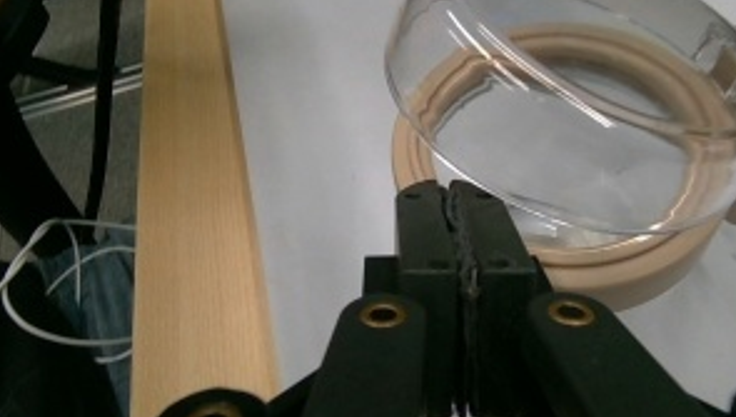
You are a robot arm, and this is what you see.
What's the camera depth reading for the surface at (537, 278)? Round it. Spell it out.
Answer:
eight centimetres
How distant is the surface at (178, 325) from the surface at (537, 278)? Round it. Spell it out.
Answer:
twenty centimetres
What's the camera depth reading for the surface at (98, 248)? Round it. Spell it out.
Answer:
thirty-two centimetres
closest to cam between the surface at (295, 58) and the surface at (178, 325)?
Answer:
the surface at (178, 325)
